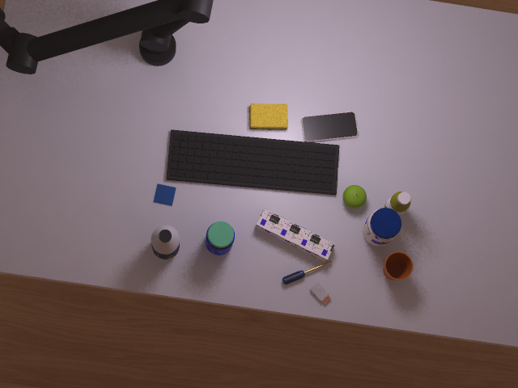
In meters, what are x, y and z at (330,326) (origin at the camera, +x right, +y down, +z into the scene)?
(0.222, 0.410, 3.453)

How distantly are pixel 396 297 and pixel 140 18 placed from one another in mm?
946

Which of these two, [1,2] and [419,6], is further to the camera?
[1,2]

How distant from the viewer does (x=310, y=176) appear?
283.7cm

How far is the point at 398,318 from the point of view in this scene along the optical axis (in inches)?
110.12

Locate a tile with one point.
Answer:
[164,195]

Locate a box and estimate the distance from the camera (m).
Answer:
(295, 235), 2.780 m

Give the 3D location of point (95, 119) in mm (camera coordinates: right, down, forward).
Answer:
(-416, -191, 2844)

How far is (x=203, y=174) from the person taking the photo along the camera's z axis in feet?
9.245

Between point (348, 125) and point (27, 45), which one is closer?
point (27, 45)

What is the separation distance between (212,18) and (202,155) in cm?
37.7

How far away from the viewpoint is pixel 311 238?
9.126ft

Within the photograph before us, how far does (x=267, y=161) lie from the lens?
283.7 cm

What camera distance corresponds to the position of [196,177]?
2.815 m

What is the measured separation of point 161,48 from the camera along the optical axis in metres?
2.759

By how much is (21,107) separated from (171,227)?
20.44 inches

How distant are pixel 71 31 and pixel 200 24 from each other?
0.435 meters

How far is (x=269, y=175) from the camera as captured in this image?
2.830 metres
